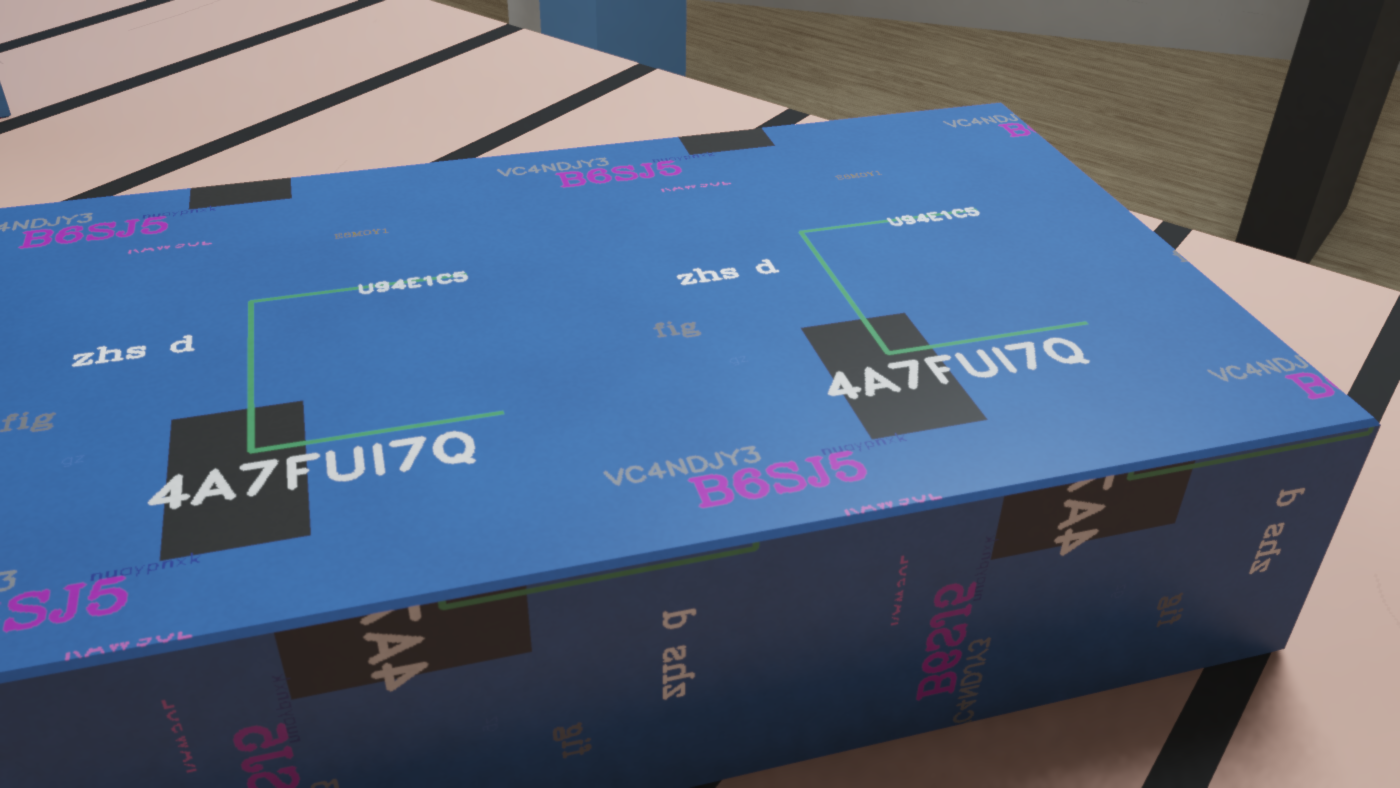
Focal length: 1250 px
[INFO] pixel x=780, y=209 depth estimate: 212 mm
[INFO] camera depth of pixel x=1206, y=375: 174 mm
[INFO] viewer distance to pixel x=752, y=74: 2135 mm
